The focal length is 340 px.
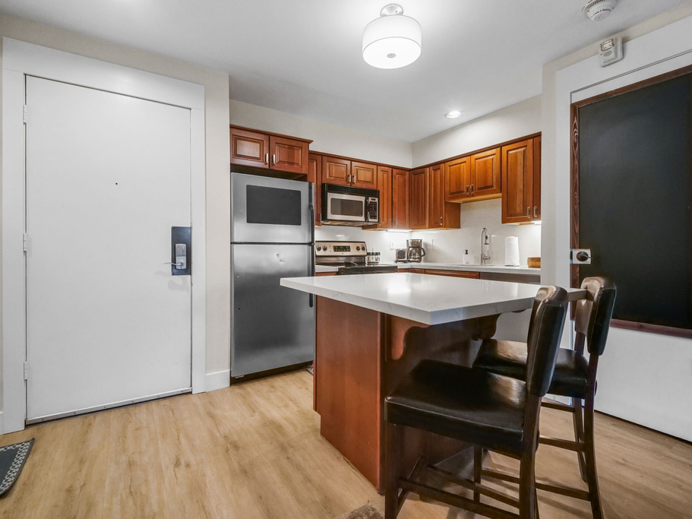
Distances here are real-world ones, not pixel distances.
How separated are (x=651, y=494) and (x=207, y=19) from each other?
136 inches

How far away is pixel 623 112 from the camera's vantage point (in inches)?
90.1

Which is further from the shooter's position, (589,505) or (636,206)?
(636,206)

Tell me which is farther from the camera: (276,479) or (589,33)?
(589,33)

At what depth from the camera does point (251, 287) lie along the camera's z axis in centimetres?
293

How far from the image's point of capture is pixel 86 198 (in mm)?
2278

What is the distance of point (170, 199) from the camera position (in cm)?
256

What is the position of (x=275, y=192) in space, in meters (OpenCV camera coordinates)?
(-0.64, -0.60, 3.07)

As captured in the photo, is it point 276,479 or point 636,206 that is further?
point 636,206

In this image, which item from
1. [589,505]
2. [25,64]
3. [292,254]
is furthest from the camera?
[292,254]

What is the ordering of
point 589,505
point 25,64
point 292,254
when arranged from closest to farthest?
1. point 589,505
2. point 25,64
3. point 292,254

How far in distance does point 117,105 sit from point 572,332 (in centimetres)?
363

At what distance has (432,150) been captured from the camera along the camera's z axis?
180 inches

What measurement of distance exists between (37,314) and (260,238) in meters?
1.57

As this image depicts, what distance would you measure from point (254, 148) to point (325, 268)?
135cm

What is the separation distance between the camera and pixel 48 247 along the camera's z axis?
7.14ft

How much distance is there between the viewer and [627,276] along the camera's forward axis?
2285mm

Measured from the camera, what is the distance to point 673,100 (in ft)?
6.82

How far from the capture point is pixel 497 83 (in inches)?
121

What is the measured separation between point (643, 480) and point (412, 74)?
3010 millimetres

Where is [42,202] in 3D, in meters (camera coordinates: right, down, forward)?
(-1.94, -0.36, 2.16)

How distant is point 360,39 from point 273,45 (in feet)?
2.07

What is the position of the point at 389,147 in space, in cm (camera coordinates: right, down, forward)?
(58, -153, 469)
